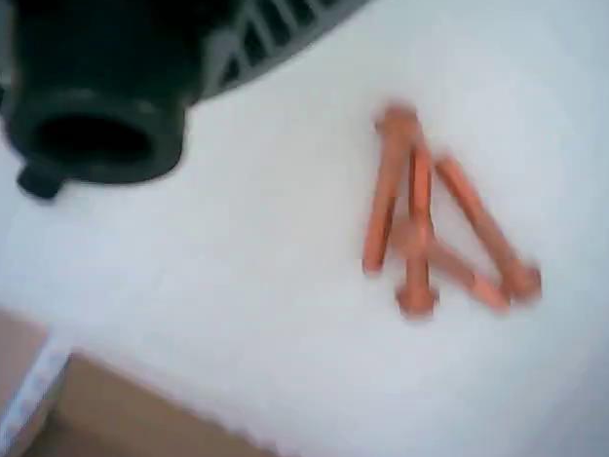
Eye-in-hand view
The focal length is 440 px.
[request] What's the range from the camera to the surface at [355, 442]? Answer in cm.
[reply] It's roughly 33.9 cm from the lens.
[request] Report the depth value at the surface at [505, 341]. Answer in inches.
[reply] I'd estimate 14.9 in.
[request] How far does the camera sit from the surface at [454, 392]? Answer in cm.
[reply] Somewhere near 35.9 cm.
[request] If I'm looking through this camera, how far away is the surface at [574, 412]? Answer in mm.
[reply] 353 mm, roughly.
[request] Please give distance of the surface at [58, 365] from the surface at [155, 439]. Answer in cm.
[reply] Estimated: 10.2 cm.
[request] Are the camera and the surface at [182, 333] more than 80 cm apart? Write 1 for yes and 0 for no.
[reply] 0
